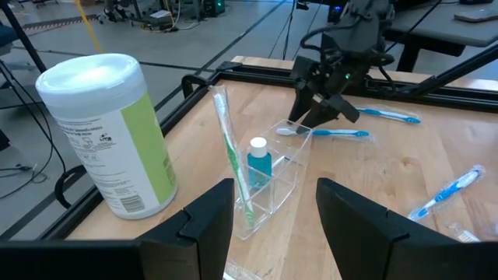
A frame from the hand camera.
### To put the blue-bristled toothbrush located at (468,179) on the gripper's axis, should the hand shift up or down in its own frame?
The gripper should go down.

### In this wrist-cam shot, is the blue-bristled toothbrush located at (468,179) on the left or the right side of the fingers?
I'm going with right.

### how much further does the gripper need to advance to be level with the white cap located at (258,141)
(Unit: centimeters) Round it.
It's 23 centimeters.

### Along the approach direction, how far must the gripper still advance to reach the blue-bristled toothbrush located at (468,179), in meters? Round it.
0.25 meters forward.

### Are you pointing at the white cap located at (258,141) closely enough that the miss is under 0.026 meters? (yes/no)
No

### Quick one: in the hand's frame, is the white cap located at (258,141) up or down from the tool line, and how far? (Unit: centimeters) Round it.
Go 6 centimeters down.

